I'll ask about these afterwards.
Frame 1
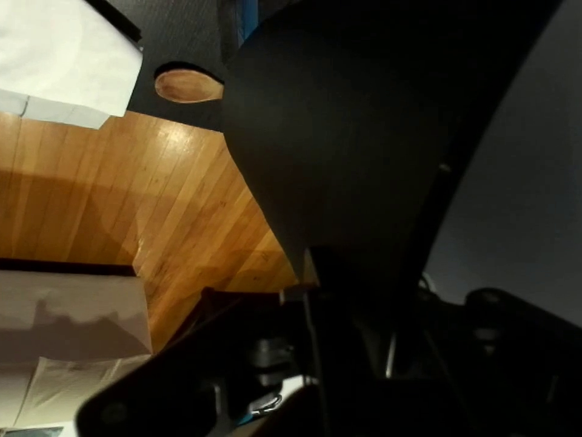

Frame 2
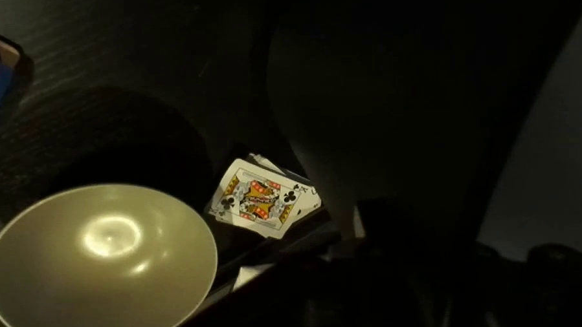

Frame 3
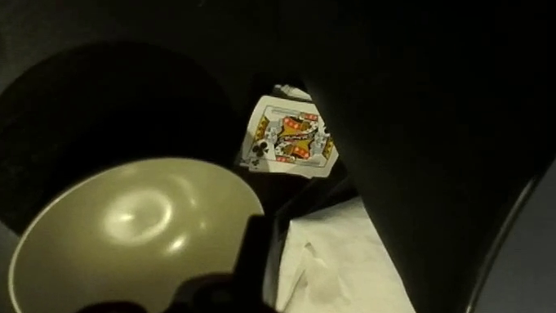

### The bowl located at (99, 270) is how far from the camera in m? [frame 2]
Roughly 0.42 m.

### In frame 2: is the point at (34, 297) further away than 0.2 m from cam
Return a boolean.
True

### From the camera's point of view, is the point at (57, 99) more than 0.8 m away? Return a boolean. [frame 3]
False

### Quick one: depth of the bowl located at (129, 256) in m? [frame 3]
Roughly 0.46 m.

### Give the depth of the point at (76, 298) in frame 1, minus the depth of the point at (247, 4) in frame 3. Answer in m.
1.23 m.

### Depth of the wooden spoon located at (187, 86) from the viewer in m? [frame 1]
Roughly 0.54 m.

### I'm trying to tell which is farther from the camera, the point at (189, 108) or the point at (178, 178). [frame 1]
The point at (178, 178).

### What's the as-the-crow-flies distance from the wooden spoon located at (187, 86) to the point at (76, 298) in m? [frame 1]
Roughly 1.37 m.

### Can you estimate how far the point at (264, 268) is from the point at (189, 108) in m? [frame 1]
Roughly 1.77 m.

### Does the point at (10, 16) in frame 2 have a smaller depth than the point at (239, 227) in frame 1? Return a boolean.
True

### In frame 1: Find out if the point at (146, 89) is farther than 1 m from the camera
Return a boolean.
False

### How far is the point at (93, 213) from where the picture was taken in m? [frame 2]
Roughly 0.39 m.

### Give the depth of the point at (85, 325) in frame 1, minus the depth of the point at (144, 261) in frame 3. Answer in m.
1.10 m.

